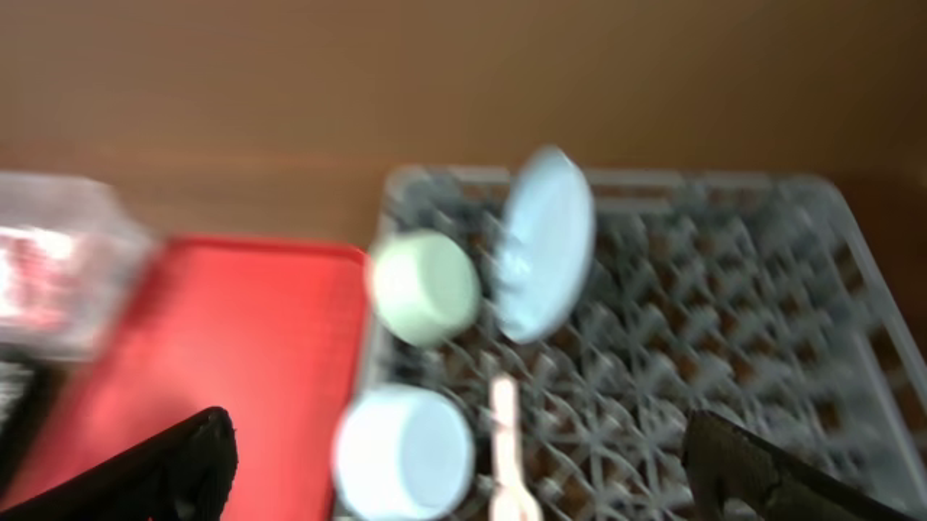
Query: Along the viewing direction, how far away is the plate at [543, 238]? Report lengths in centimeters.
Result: 46
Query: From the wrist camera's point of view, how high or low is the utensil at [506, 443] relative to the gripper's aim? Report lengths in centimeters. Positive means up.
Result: -26
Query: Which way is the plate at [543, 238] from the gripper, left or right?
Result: right
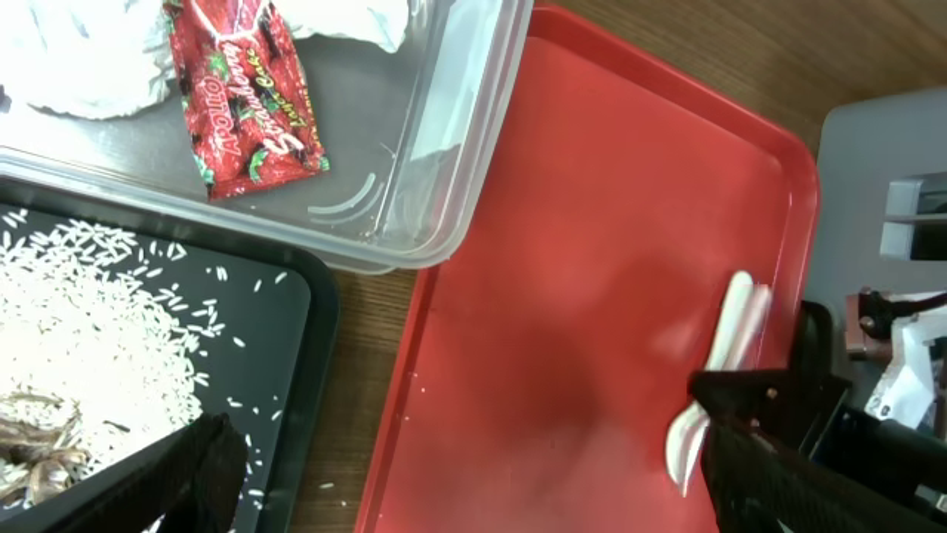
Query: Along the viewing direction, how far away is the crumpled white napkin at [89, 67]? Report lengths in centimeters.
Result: 19
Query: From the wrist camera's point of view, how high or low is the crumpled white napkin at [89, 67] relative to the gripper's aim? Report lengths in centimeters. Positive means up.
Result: 6
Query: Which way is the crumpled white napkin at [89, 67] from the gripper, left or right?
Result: left
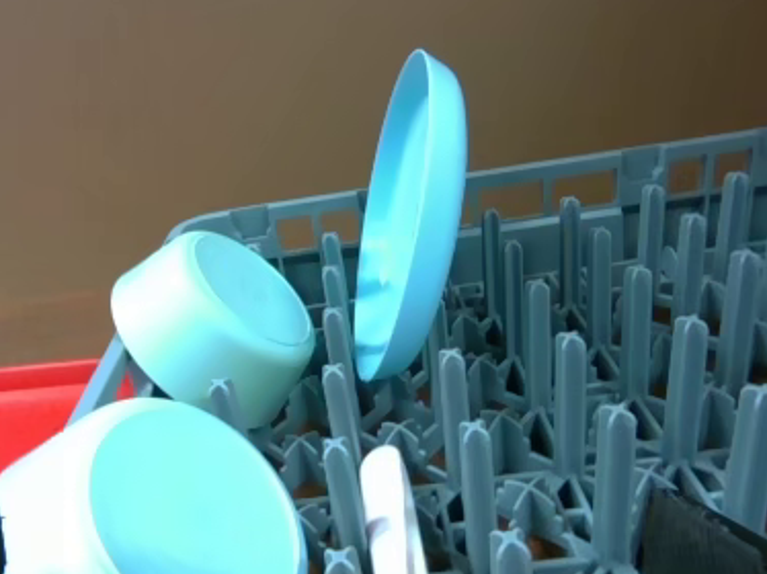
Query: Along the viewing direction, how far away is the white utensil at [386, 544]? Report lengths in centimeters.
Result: 26
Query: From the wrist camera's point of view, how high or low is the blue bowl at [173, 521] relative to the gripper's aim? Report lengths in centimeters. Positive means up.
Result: -9
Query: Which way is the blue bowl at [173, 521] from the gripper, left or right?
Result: left
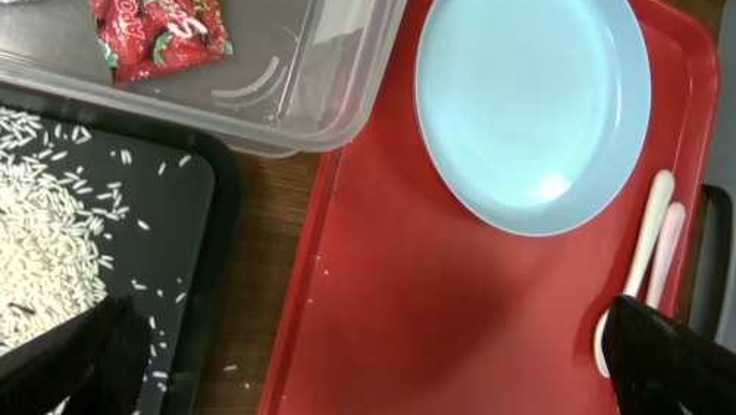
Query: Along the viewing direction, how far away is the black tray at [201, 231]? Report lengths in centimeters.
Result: 24
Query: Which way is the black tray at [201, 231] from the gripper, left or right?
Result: left
